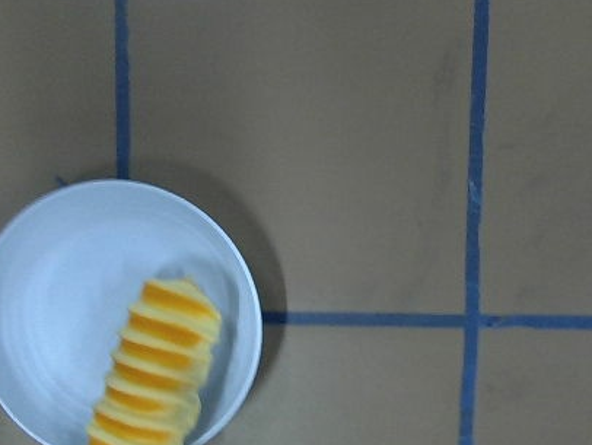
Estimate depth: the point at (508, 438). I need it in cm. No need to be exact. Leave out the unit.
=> 45
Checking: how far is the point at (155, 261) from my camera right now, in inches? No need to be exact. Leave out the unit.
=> 19
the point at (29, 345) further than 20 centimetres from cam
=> Yes
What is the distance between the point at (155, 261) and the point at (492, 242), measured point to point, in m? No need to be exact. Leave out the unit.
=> 0.23
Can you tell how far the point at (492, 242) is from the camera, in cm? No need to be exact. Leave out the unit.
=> 45
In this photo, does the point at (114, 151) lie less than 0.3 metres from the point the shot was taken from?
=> No
